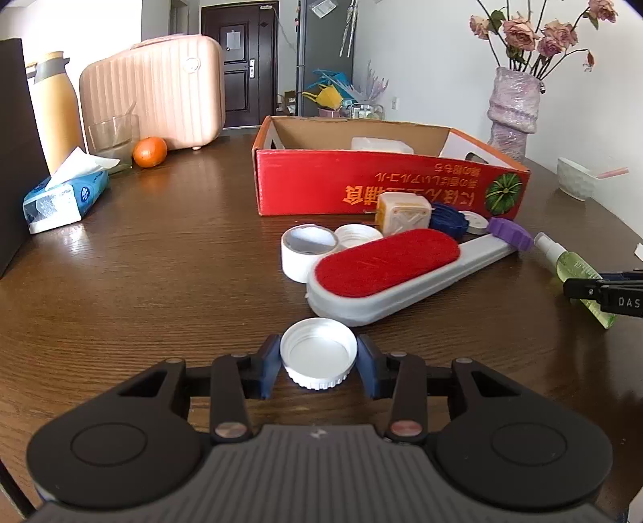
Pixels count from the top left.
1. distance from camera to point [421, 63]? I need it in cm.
I'd say 130.0 centimetres.
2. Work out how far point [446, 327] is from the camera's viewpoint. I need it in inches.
Roughly 7.4 inches.
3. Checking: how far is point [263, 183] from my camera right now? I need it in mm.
The camera is 276 millimetres from point [263, 183].
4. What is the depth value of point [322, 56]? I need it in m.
2.429 metres or so.
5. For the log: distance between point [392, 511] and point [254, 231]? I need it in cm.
The distance is about 26.2 centimetres.
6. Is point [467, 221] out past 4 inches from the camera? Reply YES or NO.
YES
